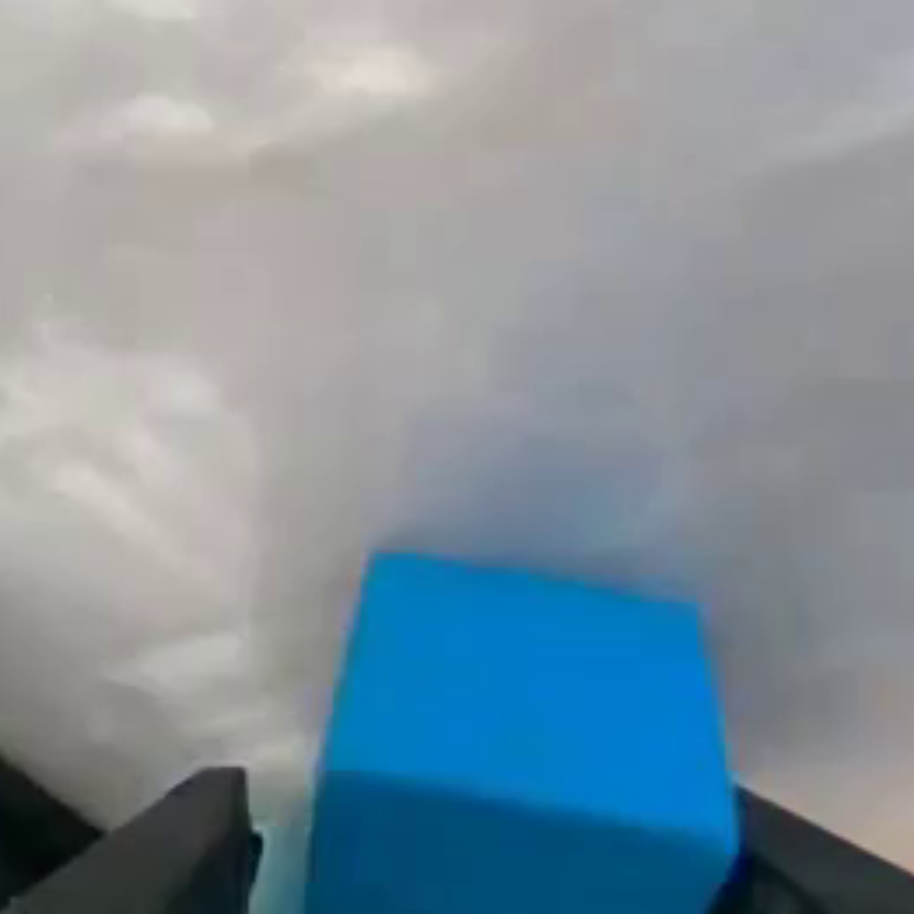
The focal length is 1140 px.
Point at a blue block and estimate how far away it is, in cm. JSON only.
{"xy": [527, 831], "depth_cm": 8.3}
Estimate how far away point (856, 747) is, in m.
0.118
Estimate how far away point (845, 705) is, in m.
0.115
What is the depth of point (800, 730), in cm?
11.7
